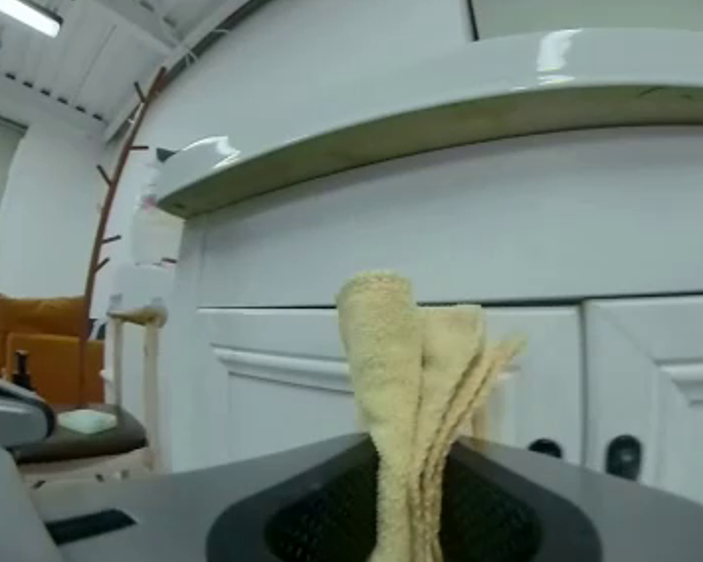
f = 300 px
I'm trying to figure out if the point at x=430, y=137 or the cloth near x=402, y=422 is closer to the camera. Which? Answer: the cloth near x=402, y=422
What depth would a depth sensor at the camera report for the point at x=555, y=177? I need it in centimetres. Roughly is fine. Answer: ~13 centimetres
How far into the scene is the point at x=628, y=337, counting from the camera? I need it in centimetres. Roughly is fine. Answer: ~10 centimetres
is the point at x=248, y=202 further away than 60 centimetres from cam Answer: no
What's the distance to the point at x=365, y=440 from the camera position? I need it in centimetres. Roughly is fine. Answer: ~9 centimetres
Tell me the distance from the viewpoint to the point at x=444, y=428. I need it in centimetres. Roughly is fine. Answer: ~9 centimetres
